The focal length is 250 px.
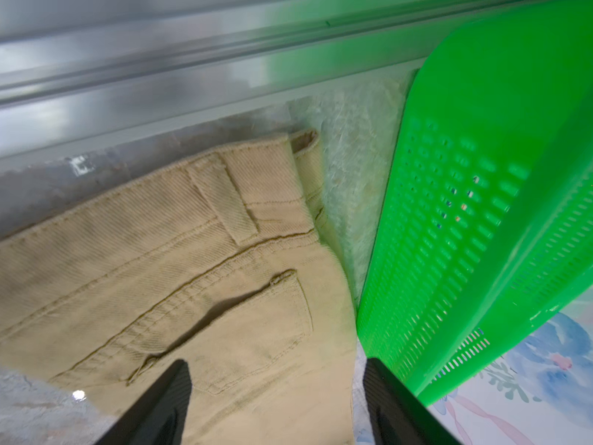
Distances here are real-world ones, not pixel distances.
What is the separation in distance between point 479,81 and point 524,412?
525 millimetres

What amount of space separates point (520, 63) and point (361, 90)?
66 millimetres

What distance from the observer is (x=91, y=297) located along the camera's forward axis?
0.389 feet

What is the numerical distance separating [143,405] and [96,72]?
0.109m

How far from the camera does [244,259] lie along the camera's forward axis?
156mm

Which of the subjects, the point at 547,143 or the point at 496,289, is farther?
the point at 496,289

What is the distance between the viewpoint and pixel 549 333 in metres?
0.346

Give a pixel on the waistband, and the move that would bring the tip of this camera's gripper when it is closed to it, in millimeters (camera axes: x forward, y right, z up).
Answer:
[157,216], offset (21, -60, 55)

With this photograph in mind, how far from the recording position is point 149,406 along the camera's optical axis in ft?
0.213

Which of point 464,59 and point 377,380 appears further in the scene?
point 464,59

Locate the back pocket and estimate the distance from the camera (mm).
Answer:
(265, 327), 213 mm

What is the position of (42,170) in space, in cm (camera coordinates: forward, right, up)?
(9.3, -10.3, 2.0)

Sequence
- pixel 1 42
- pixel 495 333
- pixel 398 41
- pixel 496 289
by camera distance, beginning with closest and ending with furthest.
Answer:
pixel 1 42, pixel 496 289, pixel 398 41, pixel 495 333

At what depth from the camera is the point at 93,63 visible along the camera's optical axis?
0.289 ft

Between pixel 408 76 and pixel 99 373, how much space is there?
0.252m

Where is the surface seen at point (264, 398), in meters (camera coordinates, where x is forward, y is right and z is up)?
(0.313, -0.042, -0.211)

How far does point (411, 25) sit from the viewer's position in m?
0.138

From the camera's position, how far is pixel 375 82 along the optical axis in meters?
0.144

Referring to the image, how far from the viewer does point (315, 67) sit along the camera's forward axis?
12.6 centimetres
